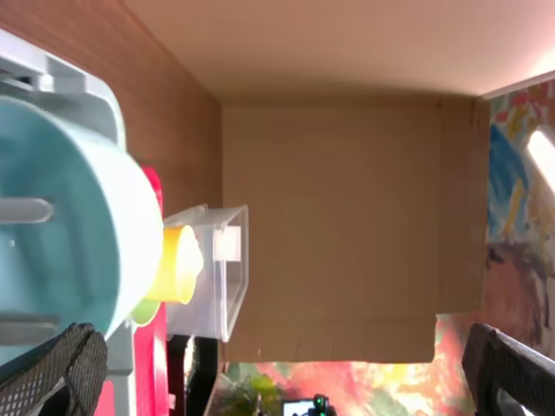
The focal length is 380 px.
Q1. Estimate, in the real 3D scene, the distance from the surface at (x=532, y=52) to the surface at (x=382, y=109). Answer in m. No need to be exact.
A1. Approximately 0.45 metres.

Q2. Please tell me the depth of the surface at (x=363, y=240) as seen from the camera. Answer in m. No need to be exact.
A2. Approximately 1.09 metres.

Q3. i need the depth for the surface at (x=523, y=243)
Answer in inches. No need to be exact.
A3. Approximately 97 inches.

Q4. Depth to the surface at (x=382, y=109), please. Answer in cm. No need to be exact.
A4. Approximately 104 centimetres.

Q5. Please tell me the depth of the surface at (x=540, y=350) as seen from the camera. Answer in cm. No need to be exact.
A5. Approximately 250 centimetres.

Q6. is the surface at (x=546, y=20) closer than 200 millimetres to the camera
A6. No.

